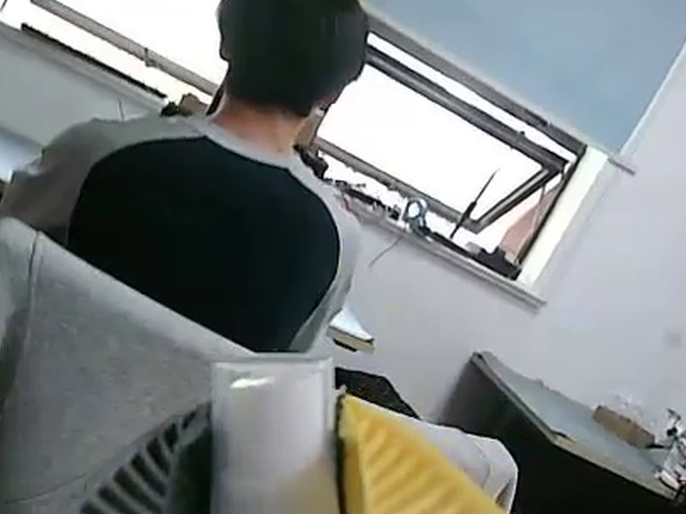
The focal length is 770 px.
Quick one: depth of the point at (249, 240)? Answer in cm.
Around 84.7 centimeters
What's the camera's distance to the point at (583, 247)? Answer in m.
Around 2.493 meters
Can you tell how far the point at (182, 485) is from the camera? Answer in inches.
Around 4.1 inches
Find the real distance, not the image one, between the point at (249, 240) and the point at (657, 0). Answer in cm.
Around 190.3 centimeters
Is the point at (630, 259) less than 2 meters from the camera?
Nope
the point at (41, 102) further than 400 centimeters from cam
Nope
